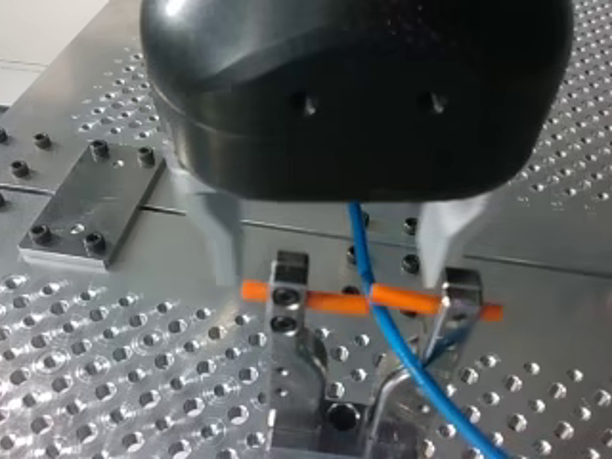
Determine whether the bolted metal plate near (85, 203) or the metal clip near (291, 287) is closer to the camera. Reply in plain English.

That's the metal clip.

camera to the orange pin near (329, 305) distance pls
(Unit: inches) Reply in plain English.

Close to 3.6 inches.

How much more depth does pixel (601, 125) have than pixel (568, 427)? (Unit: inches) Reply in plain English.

The gap is 6.9 inches.

